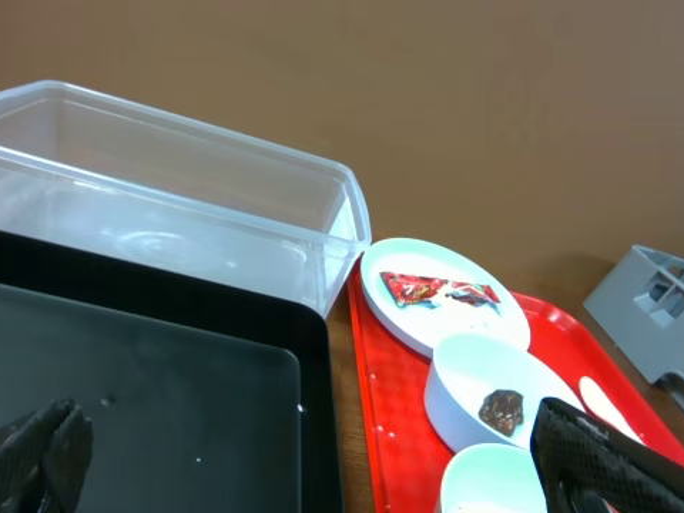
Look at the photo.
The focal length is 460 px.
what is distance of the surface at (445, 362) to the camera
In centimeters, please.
37.9 centimeters
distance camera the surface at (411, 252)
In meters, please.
0.550 meters
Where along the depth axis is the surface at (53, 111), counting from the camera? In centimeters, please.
42.9 centimeters
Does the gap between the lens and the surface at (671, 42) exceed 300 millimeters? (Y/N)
Y
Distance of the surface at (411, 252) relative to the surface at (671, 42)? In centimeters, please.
38.5 centimeters
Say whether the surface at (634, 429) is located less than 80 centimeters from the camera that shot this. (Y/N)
Y
